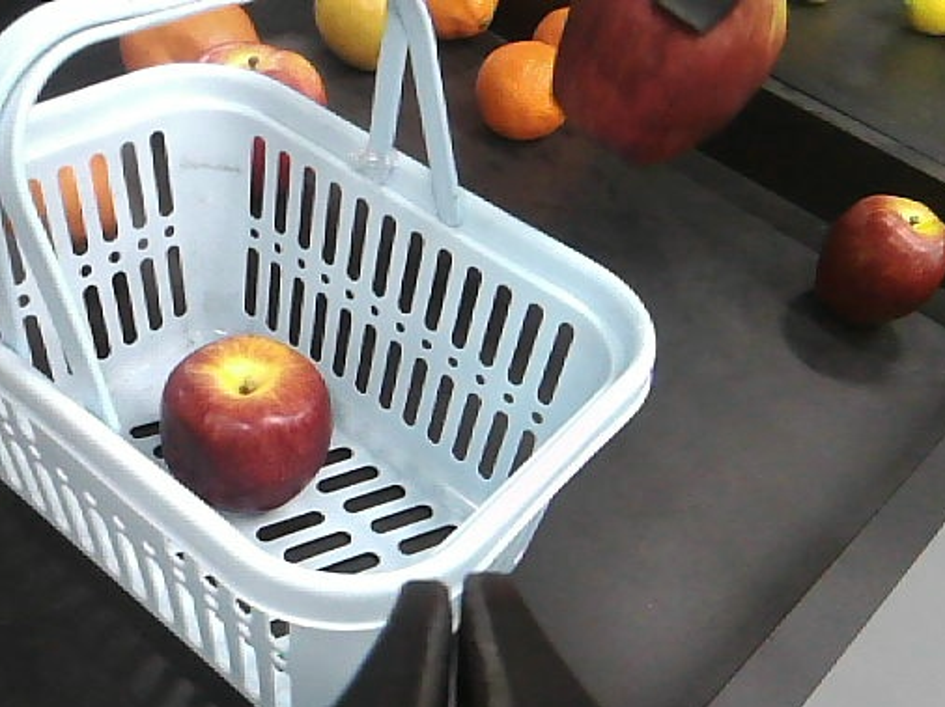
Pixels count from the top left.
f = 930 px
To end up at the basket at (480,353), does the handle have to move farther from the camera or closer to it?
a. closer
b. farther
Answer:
b.
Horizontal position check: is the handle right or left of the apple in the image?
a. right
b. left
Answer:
b.
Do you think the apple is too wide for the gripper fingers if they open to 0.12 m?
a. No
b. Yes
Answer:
a.
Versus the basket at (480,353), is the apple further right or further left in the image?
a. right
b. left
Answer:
b.
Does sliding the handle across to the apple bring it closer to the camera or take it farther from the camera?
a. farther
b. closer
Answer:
a.
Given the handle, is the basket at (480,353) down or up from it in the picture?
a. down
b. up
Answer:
a.
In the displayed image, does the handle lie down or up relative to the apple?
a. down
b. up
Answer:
b.
